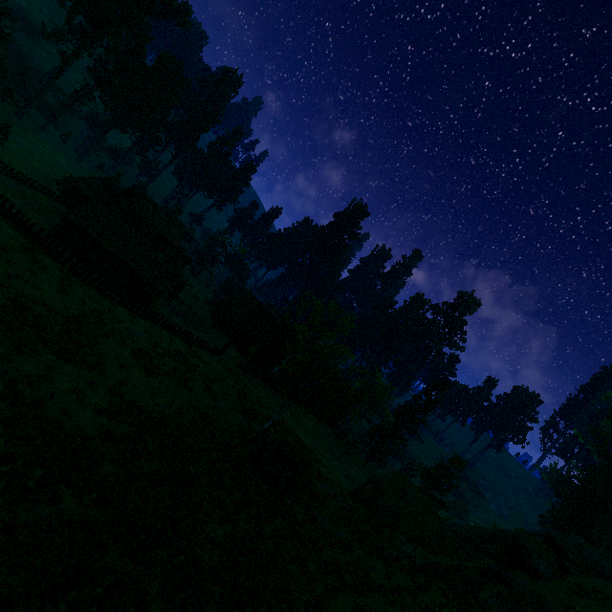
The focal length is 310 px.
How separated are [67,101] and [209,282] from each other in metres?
46.6

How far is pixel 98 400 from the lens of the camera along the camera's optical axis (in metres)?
16.7

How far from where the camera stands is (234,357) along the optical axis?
143 feet

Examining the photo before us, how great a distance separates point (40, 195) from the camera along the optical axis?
37312 millimetres

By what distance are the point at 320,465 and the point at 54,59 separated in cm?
11237

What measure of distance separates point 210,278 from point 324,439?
46285 millimetres

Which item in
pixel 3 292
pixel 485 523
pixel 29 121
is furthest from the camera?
pixel 485 523

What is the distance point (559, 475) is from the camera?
6969 centimetres

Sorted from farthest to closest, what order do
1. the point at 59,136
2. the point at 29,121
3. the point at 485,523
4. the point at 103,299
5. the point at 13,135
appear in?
1. the point at 485,523
2. the point at 59,136
3. the point at 29,121
4. the point at 13,135
5. the point at 103,299

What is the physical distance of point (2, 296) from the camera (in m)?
17.4

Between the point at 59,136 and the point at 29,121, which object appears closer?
the point at 29,121

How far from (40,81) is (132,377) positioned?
81213 mm

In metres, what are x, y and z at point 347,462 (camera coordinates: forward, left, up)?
(47.84, -6.50, -24.45)

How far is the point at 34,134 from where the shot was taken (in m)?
54.5

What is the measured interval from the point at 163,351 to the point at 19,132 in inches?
2060

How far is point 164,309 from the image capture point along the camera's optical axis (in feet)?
144

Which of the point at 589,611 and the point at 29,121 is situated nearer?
the point at 589,611

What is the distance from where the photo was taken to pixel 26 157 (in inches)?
1727

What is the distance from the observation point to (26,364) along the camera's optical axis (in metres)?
15.3

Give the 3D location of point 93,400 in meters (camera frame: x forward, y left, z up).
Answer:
(16.44, 11.43, -5.06)

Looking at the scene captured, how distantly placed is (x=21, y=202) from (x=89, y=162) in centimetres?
4655

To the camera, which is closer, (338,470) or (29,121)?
(338,470)

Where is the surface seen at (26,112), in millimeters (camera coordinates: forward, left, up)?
(52812, 48274, 33420)
